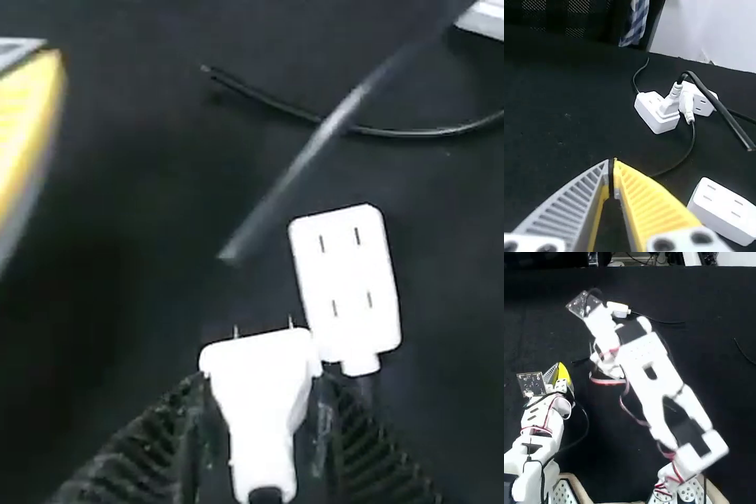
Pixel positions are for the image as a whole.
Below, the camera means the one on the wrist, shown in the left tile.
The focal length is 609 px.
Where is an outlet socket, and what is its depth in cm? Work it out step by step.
Pixel: (344, 281)
Edge pixels: (332, 211), (364, 375)
Apparent size = sqrt((364 - 332)**2 + (375 - 211)**2) = 167 px
Physical size ~ 5.7 cm
Depth = focal length * physical size / apparent size = 609 * 5.7 / 167 = 20.8 cm
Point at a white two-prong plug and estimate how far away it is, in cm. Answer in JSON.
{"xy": [259, 403], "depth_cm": 12.5}
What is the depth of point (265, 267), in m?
0.22
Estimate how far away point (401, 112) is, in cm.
20.8
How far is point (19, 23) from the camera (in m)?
0.20
